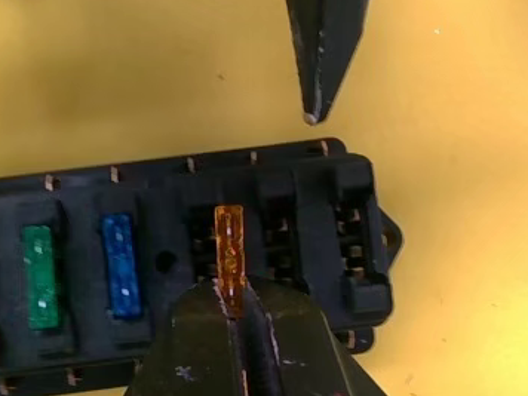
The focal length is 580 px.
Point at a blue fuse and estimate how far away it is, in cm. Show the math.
Location: (114, 224)
Edges: (115, 213), (127, 318)
Apparent span = √((127 − 115)² + (318 − 213)²) = 106 px
Real span ≈ 2.1 cm
Depth = focal length × real span ÷ apparent span = 580 × 2.1 ÷ 106 = 11.5 cm
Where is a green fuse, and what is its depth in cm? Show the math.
Location: (36, 236)
Edges: (37, 225), (44, 329)
Apparent span = √((44 − 37)² + (329 − 225)²) = 104 px
Real span ≈ 2.1 cm
Depth = focal length × real span ÷ apparent span = 580 × 2.1 ÷ 104 = 11.7 cm
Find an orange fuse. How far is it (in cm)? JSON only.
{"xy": [230, 229], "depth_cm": 10.8}
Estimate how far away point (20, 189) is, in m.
0.130
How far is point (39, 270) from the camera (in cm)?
11.7
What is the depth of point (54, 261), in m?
0.118
